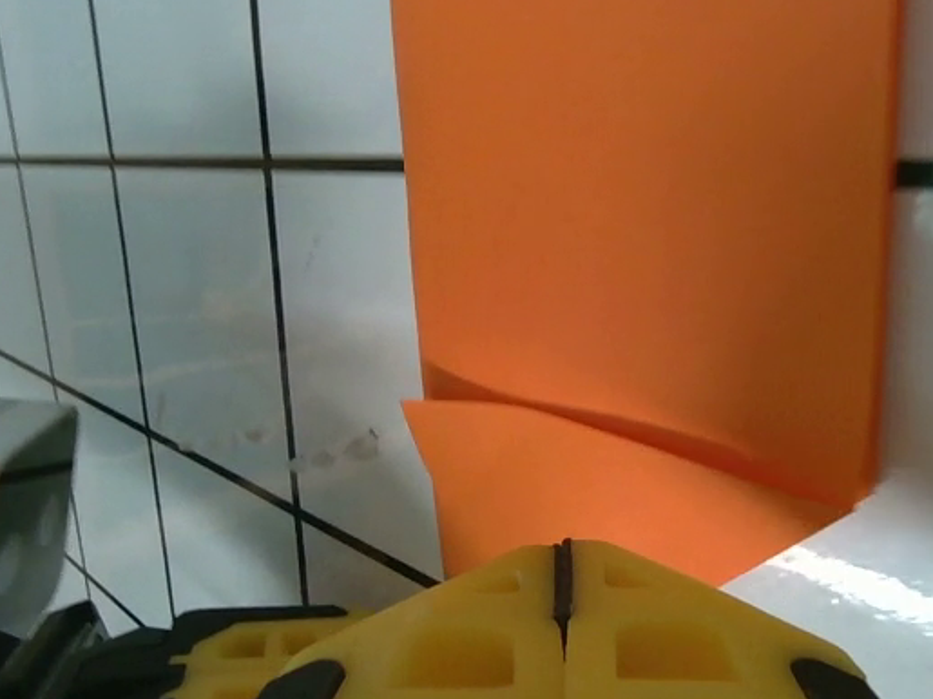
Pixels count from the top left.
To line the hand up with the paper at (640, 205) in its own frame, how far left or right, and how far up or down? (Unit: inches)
right 0.5 inches and up 1.4 inches
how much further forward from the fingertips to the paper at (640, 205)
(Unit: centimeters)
around 4.7 centimeters
